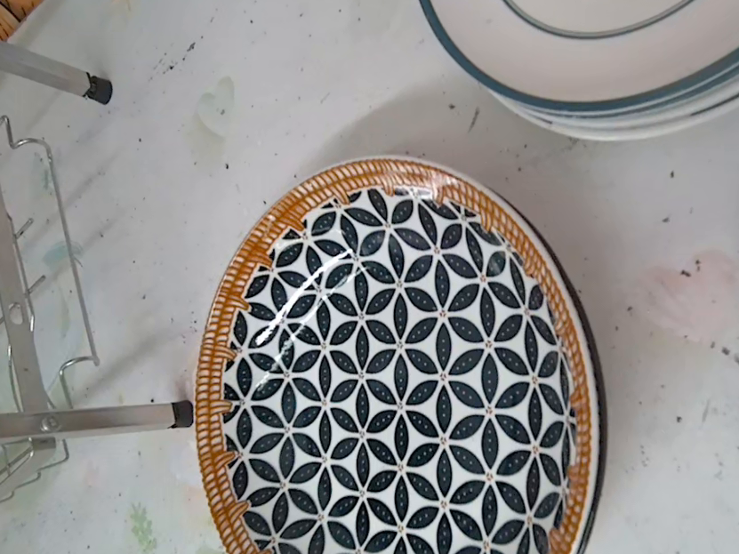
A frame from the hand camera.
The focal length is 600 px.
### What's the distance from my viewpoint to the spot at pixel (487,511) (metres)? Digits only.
0.243

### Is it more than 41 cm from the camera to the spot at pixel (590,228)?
Nope

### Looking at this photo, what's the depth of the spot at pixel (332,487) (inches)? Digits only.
11.7

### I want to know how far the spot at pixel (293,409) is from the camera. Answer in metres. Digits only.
0.313

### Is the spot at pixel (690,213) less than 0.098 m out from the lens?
Nope

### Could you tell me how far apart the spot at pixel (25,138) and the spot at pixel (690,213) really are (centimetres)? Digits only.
51.0

